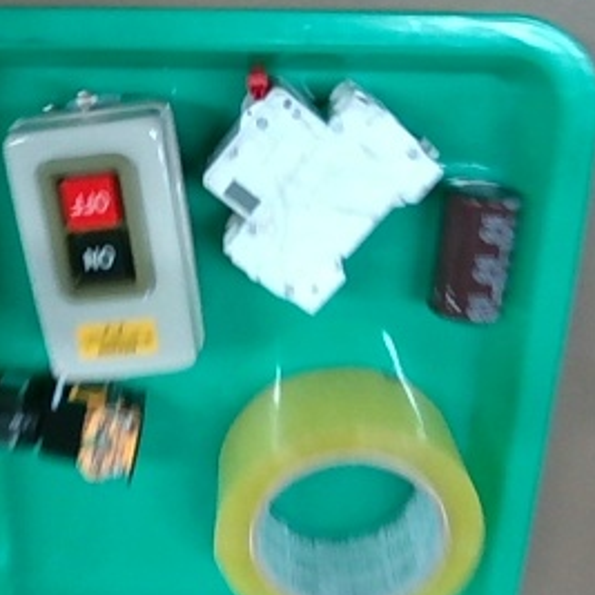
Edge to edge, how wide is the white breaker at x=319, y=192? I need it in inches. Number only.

3.0

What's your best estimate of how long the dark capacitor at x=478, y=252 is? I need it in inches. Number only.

2.2

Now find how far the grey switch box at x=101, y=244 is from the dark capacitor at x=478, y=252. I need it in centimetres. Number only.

14.1

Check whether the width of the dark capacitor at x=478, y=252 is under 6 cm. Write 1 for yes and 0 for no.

1

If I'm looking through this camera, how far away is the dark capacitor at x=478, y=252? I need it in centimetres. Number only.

32.7

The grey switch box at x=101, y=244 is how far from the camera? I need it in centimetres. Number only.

30.6

